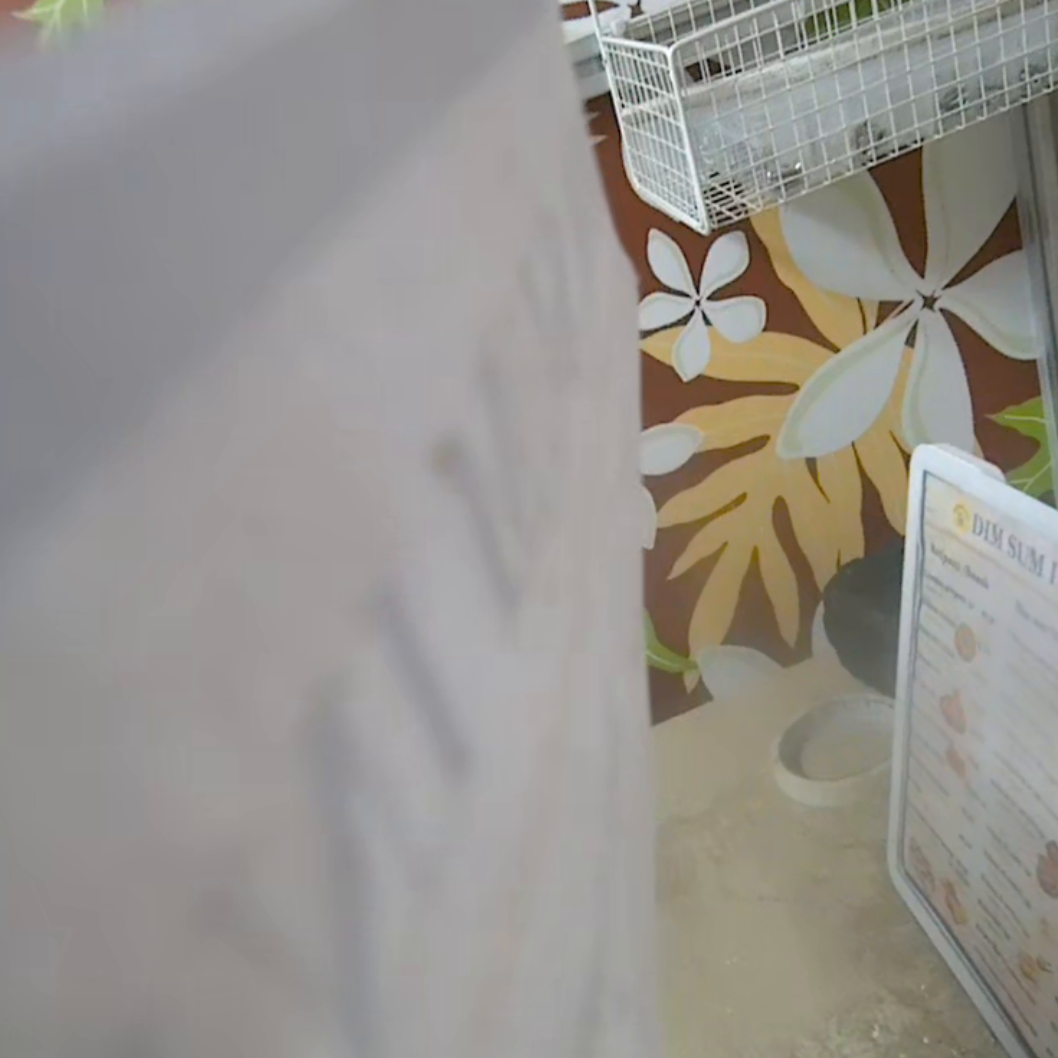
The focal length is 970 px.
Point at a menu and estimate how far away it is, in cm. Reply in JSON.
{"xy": [1022, 710], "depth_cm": 37.1}
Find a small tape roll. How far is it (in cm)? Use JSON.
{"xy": [849, 723], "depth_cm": 64.0}
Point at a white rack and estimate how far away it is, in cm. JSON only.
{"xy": [812, 69], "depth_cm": 48.9}
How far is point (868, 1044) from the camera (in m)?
0.442
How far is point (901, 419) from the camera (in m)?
0.751
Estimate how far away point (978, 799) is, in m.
0.411
